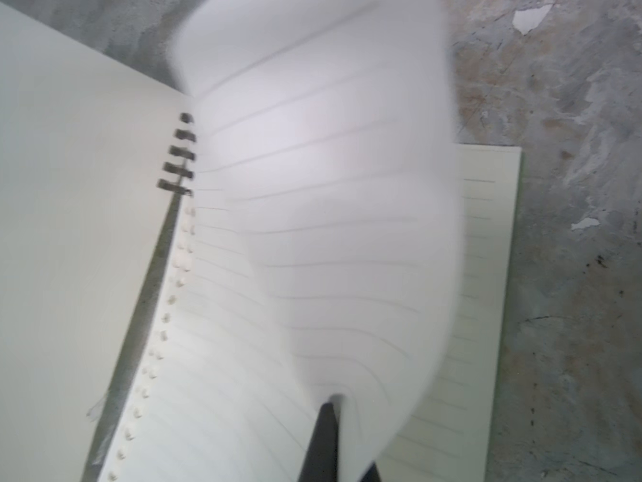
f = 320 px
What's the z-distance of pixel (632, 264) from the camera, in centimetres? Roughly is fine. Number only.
14
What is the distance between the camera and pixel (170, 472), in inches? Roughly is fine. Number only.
5
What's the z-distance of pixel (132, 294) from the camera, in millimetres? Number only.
149
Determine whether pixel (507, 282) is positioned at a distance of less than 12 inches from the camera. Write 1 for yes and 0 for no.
1
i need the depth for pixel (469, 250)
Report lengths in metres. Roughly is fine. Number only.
0.16
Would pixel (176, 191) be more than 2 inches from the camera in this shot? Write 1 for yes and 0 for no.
1
